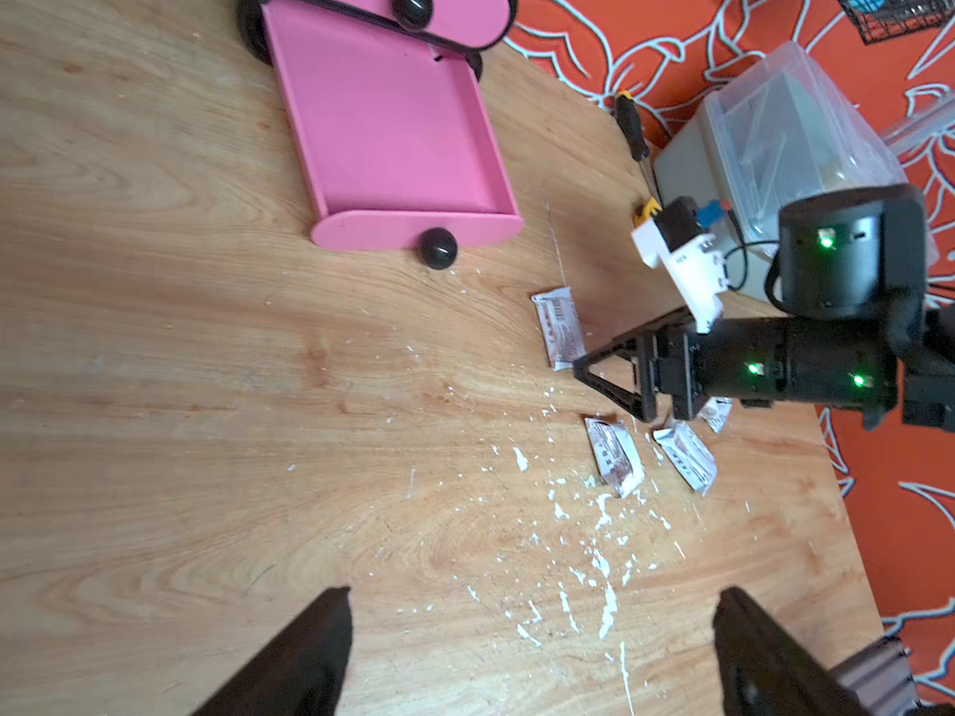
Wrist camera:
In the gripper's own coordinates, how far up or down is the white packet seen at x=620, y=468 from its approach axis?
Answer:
15.7 cm down.
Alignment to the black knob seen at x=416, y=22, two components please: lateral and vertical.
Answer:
8.2 cm left; 15.8 cm up.
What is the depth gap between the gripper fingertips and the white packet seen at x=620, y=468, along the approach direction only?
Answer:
23.5 cm.
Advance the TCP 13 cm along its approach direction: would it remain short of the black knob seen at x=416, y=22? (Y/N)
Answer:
Y.
